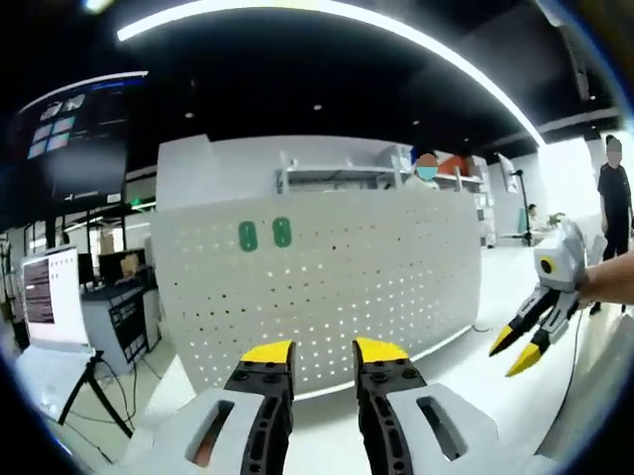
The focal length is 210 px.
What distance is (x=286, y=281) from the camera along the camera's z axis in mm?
314

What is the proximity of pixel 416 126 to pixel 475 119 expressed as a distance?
1153mm

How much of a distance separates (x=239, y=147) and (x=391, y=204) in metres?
2.855

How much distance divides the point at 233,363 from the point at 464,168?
5349mm

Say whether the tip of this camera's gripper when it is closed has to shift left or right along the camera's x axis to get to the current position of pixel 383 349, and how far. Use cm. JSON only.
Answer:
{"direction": "right", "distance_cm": 3.4}

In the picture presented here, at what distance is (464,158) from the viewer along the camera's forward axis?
152.23 inches

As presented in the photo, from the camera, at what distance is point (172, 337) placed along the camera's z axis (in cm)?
26.2

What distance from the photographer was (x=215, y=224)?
28.3 cm

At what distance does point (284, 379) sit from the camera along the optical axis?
2.87 inches

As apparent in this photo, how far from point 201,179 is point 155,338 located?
2.096 meters

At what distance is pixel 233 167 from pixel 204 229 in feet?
8.859

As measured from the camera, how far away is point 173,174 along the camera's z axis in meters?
2.211

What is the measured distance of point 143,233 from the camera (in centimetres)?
259.1

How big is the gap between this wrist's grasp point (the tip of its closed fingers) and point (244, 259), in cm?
20.5

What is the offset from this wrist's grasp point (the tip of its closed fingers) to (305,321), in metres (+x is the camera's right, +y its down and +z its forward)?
(-0.021, 0.076, 0.198)

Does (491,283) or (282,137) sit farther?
(282,137)

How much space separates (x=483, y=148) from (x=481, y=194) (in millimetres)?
1205

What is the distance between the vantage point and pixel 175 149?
7.242 feet

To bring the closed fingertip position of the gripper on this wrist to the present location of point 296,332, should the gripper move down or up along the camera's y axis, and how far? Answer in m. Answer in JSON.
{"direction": "down", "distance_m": 0.097}

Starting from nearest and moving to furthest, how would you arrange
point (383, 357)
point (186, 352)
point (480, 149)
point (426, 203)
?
point (383, 357)
point (186, 352)
point (426, 203)
point (480, 149)

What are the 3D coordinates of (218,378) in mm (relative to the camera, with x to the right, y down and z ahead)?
(-179, 240, 282)

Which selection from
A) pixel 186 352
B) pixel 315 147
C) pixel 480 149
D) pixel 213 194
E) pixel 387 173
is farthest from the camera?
pixel 480 149

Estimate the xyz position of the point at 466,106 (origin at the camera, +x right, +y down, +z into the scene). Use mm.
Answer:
(2192, -2046, 2076)

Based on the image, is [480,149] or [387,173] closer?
[387,173]

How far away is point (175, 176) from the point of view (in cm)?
222.2

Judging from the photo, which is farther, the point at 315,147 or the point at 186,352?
the point at 315,147

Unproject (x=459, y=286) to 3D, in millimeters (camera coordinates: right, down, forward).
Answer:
(338, 107, 422)
